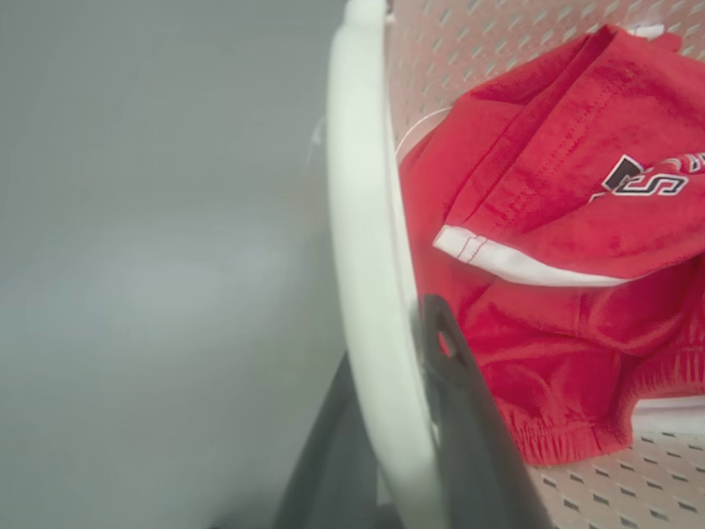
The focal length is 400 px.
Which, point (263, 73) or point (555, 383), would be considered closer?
point (555, 383)

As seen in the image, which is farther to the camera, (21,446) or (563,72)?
(21,446)

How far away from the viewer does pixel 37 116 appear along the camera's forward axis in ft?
1.25

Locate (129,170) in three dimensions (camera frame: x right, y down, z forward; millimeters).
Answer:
(-182, -77, 359)

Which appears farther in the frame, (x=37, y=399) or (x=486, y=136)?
(x=37, y=399)

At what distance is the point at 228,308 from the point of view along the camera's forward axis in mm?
339

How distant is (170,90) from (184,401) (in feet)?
0.87

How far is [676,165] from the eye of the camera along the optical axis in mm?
159

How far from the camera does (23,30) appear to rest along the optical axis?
388mm

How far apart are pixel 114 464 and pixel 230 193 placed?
240mm

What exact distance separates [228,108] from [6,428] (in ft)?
1.04

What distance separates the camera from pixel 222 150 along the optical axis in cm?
35.7

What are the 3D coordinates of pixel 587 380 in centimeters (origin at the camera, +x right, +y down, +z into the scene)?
(10.9, 5.4, 17.0)

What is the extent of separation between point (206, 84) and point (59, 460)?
0.34m

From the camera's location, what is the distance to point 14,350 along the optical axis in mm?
349

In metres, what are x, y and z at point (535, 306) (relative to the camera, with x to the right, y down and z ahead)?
(0.083, 0.019, 0.170)

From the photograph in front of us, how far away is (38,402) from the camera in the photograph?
346 mm

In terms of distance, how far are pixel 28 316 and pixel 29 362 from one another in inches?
1.44

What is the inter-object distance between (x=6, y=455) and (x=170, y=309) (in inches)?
7.04

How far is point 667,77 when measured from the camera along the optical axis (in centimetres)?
16.3

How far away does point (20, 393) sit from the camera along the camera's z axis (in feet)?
1.14
